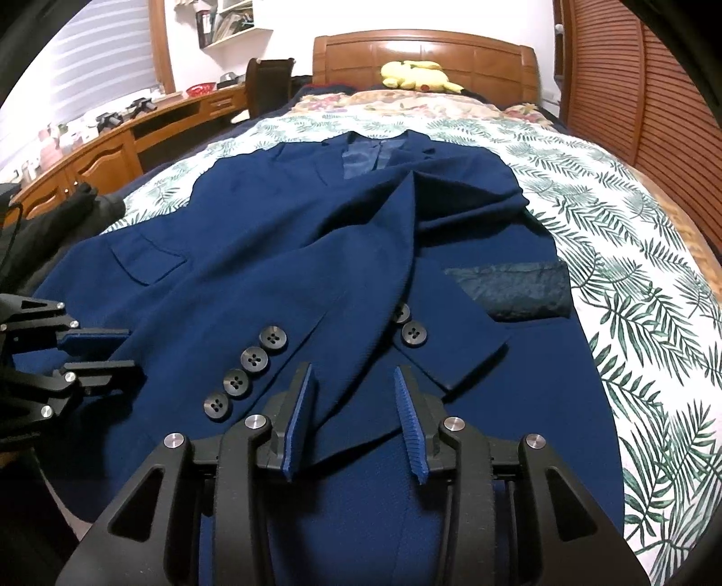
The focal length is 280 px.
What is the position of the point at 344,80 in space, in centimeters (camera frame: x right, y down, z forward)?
(-5.4, -142.0, 139.3)

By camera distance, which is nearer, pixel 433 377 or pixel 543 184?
pixel 433 377

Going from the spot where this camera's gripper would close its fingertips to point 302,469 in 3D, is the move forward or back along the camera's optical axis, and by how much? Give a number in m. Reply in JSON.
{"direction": "back", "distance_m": 0.030}

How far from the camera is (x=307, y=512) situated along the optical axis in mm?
88

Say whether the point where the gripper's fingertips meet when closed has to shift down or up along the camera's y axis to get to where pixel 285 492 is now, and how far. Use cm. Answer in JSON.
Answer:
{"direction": "down", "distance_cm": 4.5}

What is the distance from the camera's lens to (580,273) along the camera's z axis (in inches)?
7.84

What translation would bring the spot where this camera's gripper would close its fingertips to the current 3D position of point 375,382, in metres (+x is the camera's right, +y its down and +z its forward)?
(0.010, 0.003, -0.001)

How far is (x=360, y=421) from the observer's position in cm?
11.4

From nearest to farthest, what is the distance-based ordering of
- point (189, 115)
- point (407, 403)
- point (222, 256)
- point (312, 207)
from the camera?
1. point (407, 403)
2. point (222, 256)
3. point (312, 207)
4. point (189, 115)

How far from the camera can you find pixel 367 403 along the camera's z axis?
120 mm

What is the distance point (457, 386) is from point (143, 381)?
0.570 ft

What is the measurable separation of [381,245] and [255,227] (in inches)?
3.65

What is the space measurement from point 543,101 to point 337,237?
6.678 ft

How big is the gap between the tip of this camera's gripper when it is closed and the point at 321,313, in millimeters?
41

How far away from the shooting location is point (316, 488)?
9.6cm

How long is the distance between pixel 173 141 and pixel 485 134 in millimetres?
1506

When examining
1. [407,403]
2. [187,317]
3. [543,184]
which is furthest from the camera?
[543,184]

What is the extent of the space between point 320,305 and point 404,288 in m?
0.051

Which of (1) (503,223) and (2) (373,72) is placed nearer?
(1) (503,223)

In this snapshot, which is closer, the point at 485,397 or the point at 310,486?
the point at 310,486

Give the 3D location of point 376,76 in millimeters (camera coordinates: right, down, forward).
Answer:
(148, -1399, 1322)

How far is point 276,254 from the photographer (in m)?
0.189

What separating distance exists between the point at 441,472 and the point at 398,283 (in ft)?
0.372

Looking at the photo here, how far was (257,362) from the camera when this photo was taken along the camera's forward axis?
12.8cm

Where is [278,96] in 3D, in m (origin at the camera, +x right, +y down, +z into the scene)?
(-0.416, -1.139, 1.214)

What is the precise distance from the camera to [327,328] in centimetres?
14.6

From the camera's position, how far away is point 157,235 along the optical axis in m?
0.249
